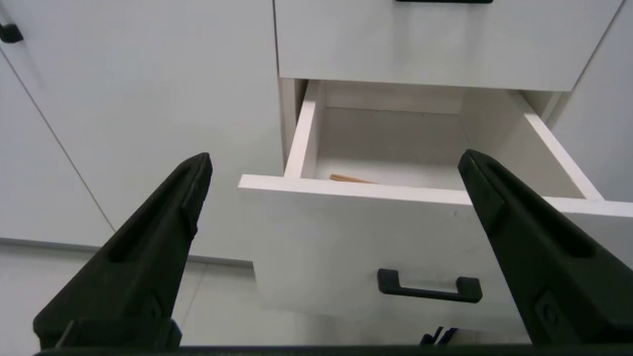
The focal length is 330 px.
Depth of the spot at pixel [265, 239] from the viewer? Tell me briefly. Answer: The depth is 0.296 m.
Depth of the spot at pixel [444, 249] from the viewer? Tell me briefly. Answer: The depth is 0.287 m.
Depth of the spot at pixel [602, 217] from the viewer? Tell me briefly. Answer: The depth is 0.257 m.
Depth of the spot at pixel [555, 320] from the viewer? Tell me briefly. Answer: The depth is 0.081 m.
